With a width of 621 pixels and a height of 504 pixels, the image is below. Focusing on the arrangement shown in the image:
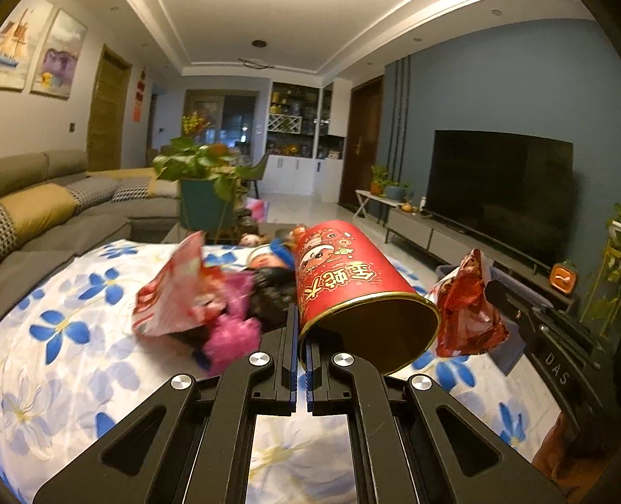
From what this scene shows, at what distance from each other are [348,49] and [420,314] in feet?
13.436

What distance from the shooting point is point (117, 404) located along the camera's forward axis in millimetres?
147

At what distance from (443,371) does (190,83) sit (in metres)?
5.592

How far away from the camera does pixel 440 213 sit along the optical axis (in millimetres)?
2086

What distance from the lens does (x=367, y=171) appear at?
3.731m

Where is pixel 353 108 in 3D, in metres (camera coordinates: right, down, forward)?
(0.810, -2.644, 4.048)

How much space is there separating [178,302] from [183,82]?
5470mm

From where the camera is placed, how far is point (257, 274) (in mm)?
284

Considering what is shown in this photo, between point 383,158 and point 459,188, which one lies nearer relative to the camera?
point 459,188

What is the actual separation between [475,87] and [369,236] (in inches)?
79.17

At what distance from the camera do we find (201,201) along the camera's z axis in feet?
2.034

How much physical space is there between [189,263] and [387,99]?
368.2cm

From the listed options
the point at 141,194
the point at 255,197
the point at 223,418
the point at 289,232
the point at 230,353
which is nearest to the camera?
the point at 223,418

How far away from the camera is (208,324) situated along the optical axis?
0.748 feet

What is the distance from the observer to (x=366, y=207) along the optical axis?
11.630 ft

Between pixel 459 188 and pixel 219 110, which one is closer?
pixel 459 188

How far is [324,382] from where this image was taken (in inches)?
2.74

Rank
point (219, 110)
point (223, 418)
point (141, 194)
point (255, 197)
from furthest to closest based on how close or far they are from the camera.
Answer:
point (219, 110)
point (255, 197)
point (141, 194)
point (223, 418)

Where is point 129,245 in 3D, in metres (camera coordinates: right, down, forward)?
(-0.423, -0.016, 0.475)

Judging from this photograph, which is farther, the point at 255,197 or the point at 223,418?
the point at 255,197

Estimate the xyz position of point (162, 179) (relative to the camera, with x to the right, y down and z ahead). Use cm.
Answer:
(-37.3, -18.6, 53.6)

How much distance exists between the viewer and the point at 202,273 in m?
0.253

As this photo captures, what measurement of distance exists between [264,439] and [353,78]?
4.885m
